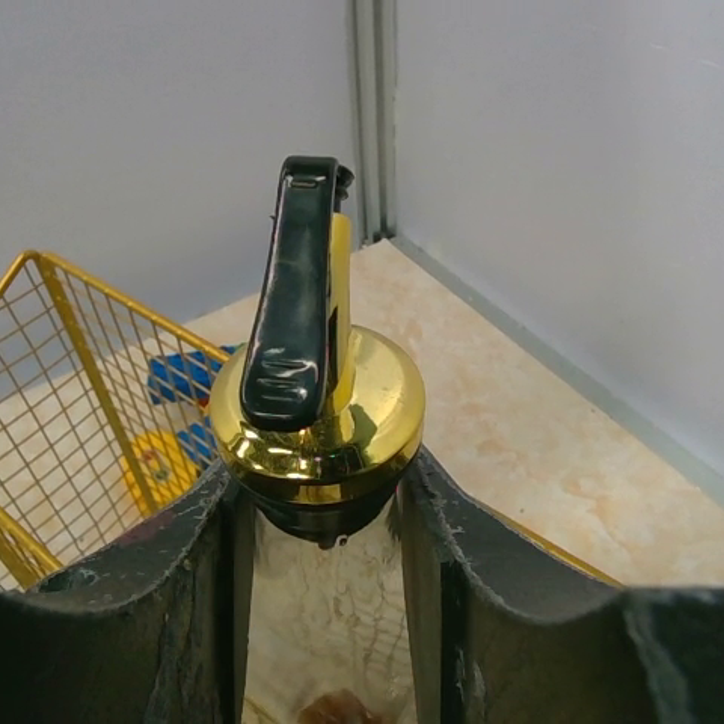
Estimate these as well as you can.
Right now, the bottle is 66 millimetres from the gripper tips.
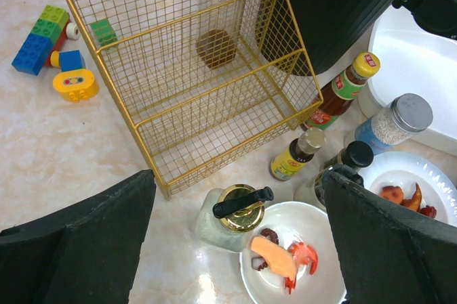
Right now, the smaller bottle at (354, 156) is 318 millimetres from the gripper tips.
